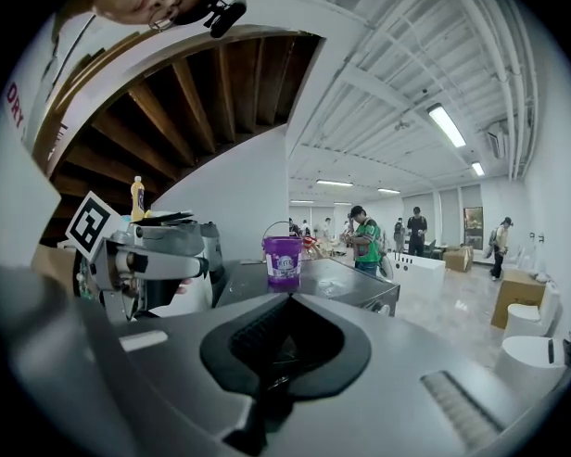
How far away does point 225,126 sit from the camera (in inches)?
47.01

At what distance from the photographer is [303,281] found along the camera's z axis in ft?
1.763

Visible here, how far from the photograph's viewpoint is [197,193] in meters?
1.491

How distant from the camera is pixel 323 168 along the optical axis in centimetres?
343.5

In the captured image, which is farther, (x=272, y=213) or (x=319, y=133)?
(x=319, y=133)

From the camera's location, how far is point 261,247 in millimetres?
1752

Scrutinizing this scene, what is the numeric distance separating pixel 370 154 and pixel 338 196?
2.518 meters

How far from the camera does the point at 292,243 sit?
20.29 inches

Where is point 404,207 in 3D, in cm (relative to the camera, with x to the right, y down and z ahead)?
(460.0, -80.9, 435.9)

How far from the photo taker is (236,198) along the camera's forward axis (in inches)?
64.13

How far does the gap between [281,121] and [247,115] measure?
0.604 metres

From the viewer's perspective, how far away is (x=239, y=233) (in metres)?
1.666

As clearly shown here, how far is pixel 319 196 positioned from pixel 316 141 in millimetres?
2698

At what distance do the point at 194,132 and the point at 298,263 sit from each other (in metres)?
1.445

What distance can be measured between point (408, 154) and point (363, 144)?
45.92 inches

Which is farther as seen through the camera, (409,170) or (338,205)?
(338,205)

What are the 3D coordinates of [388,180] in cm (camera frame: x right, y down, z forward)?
(331.4, -154.8, 371.7)

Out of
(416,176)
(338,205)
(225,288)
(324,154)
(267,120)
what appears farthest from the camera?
(338,205)

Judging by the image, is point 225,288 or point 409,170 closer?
point 225,288

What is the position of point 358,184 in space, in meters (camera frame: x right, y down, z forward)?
(2.508, -1.539, 4.359)

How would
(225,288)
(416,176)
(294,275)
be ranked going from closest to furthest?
(225,288) < (294,275) < (416,176)

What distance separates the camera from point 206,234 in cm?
111.0

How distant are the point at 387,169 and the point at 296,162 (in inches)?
95.81
